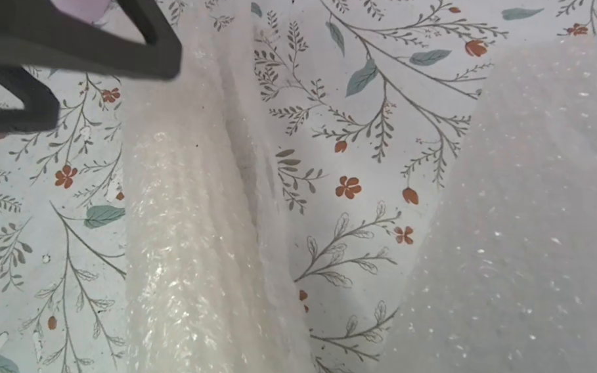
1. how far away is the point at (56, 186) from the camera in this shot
Roughly 31.2 cm.
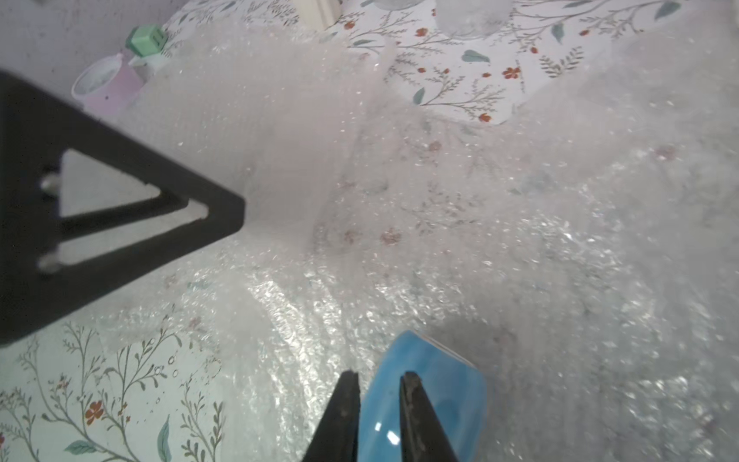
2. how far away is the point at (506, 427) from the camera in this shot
Roughly 17.2 cm.
